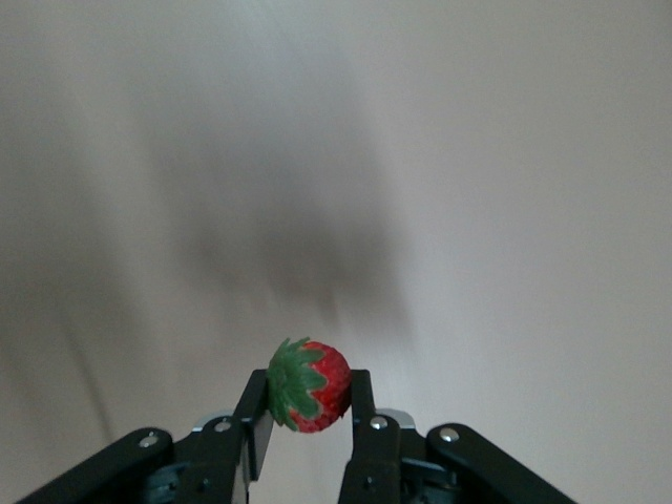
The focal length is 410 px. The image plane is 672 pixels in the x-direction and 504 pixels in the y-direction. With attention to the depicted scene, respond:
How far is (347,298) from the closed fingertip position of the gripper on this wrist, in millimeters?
70

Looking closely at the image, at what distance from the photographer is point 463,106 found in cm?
22.6

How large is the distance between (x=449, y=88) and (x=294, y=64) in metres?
0.088

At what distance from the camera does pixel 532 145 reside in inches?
8.82

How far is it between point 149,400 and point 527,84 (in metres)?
0.273

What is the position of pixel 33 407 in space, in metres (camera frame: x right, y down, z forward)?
(-0.169, 0.085, 0.222)

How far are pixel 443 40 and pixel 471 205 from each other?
95 mm

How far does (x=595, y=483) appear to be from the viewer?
215mm

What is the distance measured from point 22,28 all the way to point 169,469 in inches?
10.32

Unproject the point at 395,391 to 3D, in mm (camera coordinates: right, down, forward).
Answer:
(31, 74, 220)

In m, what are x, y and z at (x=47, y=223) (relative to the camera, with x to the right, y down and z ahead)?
(-0.164, -0.017, 0.226)

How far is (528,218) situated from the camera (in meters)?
0.222

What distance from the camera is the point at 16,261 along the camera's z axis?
0.225 meters

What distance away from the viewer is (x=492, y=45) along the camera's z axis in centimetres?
22.7

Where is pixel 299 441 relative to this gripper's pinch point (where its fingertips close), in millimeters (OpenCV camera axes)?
(-10, 42, 56)

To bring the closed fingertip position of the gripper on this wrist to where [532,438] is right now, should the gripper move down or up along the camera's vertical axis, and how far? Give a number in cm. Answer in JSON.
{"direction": "down", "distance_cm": 4.0}

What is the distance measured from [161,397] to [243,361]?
0.049m

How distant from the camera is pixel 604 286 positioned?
220 mm

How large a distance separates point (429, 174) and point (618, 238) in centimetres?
10.9

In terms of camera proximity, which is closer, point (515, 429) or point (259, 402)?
point (259, 402)

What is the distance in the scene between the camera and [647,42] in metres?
0.225

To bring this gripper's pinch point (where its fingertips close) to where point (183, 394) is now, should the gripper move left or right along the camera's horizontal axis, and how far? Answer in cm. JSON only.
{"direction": "left", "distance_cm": 7.4}

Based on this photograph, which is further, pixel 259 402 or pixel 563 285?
pixel 563 285

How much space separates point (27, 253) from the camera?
0.226m
